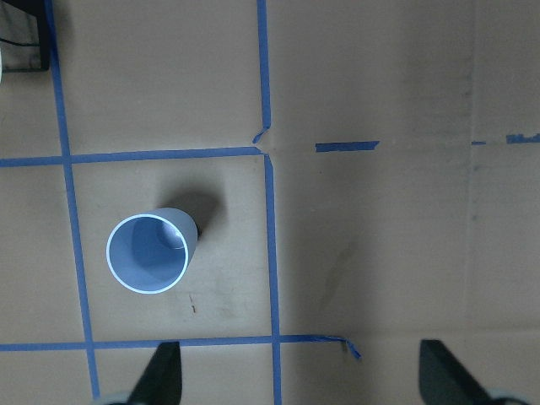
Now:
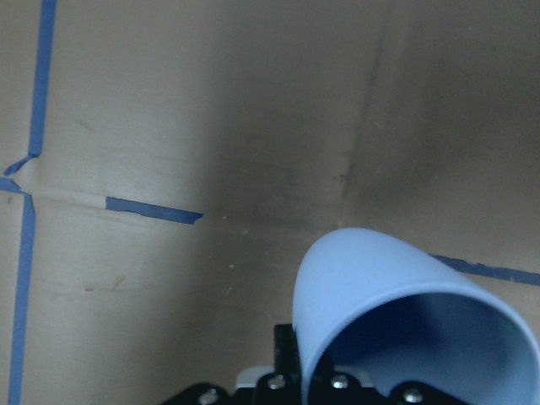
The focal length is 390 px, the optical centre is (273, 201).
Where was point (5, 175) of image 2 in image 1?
[253, 143]
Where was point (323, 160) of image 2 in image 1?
[452, 86]
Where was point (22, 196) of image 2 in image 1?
[262, 156]
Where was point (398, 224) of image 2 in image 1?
[512, 117]
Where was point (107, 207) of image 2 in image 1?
[317, 150]
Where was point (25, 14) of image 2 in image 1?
[251, 40]
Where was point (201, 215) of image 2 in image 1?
[378, 142]
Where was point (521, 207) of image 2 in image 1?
out of view
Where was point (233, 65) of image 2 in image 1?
[382, 39]
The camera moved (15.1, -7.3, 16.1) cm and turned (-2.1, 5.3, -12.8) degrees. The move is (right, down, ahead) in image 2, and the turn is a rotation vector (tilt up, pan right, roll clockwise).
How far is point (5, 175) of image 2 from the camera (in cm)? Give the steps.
In image 1: (253, 143)
Lens distortion: small
With the camera's turn undone = (253, 143) rotated by (2.1, -5.3, 12.8) degrees = (232, 121)
Shift in x = 232 − 5 = 227 px
Pixels from centre = 232 − 273 = -41 px
Depth = (focal length × move right − pixels from centre × move ahead) / shift = (390 × 15.1 − (-41) × 16.1) / 227 = (5889 − (-660.1)) / 227 = 6549.1 / 227 = 28.9 cm
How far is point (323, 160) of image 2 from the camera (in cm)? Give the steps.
In image 1: (452, 86)
Lens distortion: small
With the camera's turn undone = (452, 86) rotated by (2.1, -5.3, 12.8) degrees = (433, 113)
Shift in x = 433 − 323 = 110 px
Pixels from centre = 433 − 273 = 160 px
Depth = (focal length × move right − pixels from centre × move ahead) / shift = (390 × 15.1 − 160 × 16.1) / 110 = (5889 − 2576) / 110 = 3313 / 110 = 30.1 cm
